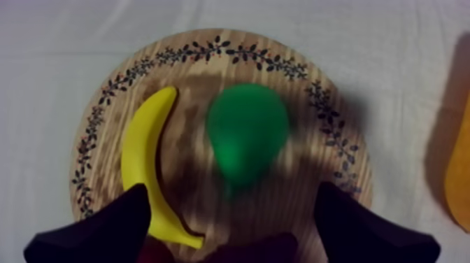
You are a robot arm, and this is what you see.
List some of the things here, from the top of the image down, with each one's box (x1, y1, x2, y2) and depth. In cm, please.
1. round wooden board: [70, 29, 372, 262], 22.5 cm
2. green pear: [206, 84, 289, 197], 19.1 cm
3. yellow banana: [121, 87, 203, 248], 22.6 cm
4. orange object: [445, 97, 470, 232], 20.0 cm

